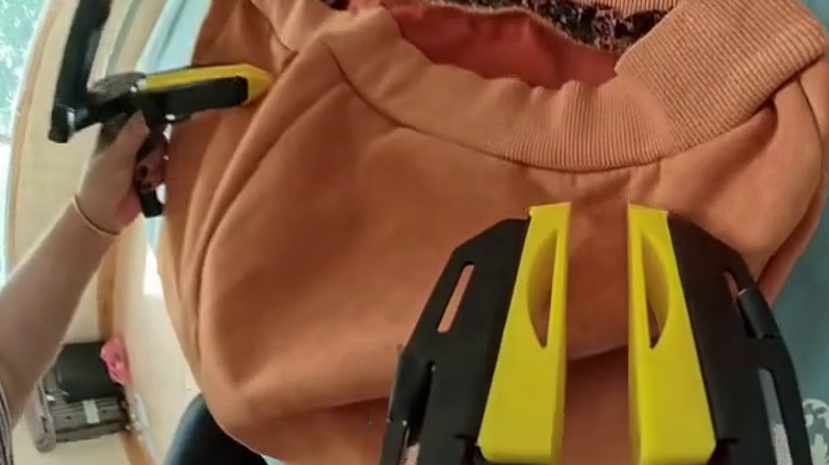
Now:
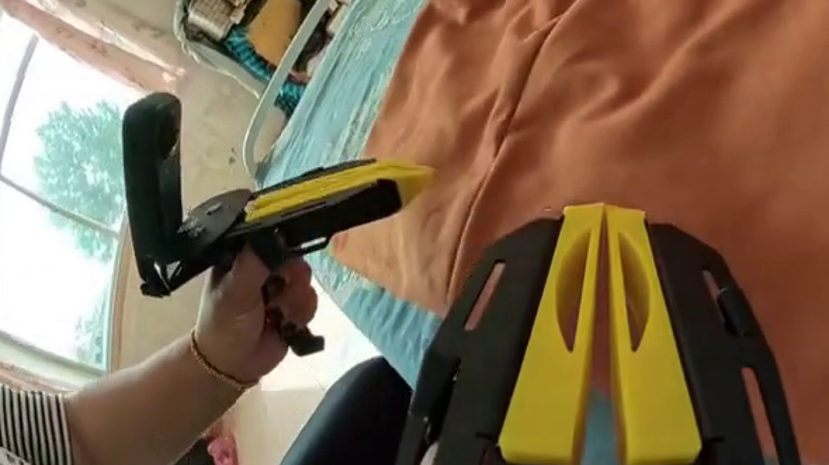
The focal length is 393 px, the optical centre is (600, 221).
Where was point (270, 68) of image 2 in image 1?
out of view
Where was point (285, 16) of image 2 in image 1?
out of view
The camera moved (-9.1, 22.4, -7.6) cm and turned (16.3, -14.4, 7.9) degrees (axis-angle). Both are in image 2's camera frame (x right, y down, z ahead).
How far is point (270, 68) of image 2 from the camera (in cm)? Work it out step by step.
Match in image 1: out of view, so can't triangulate
Depth ≈ 204.1 cm
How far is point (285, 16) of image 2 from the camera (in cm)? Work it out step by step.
Match in image 1: out of view, so can't triangulate
Depth ≈ 198.0 cm
